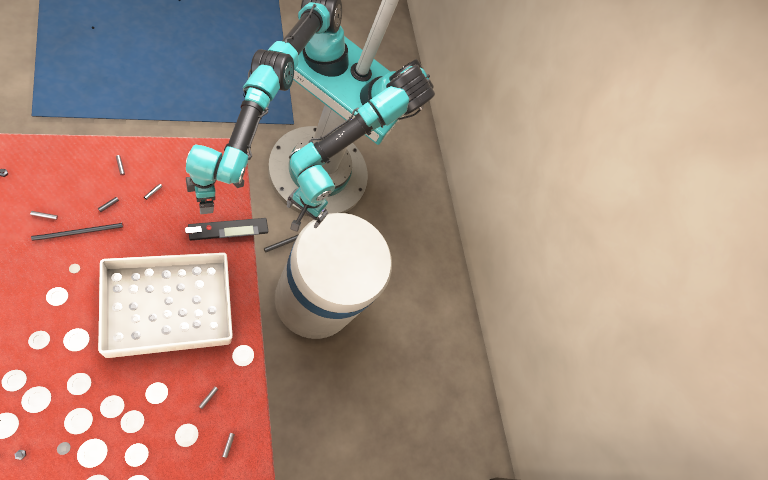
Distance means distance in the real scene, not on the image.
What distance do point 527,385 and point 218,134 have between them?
6.572 feet

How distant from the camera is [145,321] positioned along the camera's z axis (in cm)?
156.4

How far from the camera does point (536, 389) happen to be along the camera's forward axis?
2.326 m

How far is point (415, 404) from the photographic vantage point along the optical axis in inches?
98.49

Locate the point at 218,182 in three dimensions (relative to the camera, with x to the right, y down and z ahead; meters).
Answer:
(-0.585, -0.203, 1.806)

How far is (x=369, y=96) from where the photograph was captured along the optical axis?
1988 millimetres

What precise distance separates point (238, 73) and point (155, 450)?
2081 millimetres

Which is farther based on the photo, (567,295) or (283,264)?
(283,264)

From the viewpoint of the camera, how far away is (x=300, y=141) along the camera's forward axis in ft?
8.775

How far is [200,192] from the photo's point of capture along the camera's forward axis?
1458mm

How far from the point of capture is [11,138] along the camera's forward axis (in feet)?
5.396

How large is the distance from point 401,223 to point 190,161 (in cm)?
161.0

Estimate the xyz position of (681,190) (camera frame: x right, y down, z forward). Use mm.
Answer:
(923, -154, 1586)

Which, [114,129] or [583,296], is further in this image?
[114,129]

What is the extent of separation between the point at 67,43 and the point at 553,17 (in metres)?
2.370

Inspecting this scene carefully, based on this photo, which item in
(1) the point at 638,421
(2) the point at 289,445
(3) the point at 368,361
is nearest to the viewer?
(1) the point at 638,421

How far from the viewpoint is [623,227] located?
1.809 metres

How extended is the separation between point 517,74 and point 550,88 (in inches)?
10.23

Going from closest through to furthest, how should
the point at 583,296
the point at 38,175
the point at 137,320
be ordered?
the point at 137,320
the point at 38,175
the point at 583,296

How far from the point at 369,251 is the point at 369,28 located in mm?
1891

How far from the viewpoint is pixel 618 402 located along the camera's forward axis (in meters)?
1.868

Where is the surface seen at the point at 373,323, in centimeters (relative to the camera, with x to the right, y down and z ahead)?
(-5.3, 42.2, 258.5)
